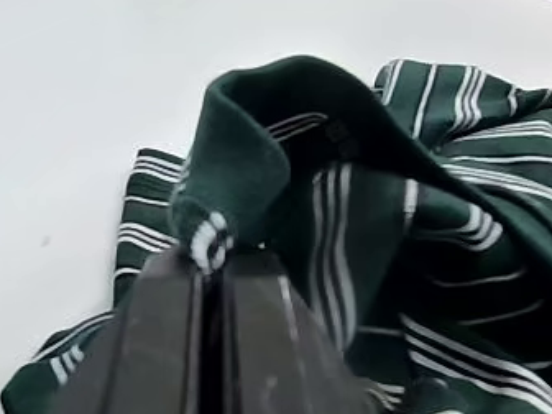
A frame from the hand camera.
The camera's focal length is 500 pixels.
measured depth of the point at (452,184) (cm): 12
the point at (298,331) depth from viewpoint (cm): 7
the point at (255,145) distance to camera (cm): 10
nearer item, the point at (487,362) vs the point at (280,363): point at (280,363)
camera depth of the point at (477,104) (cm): 22
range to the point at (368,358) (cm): 15
